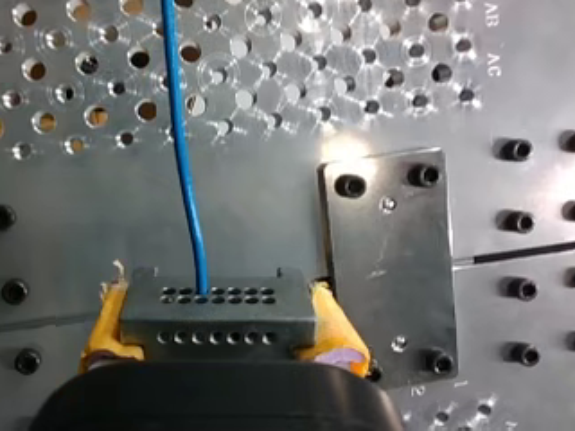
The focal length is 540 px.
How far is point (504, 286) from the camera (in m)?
0.235
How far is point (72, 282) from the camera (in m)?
0.220
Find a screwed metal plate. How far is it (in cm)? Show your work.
Pixel: (387, 219)
Endpoints: (381, 156), (407, 383)
Span in pixels = √((407 - 381)² + (383 - 156)²) = 228 px
Real span ≈ 9.7 cm
Depth = focal length × real span / span in pixels = 540 × 9.7 / 228 = 23.0 cm
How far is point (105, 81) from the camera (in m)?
0.210
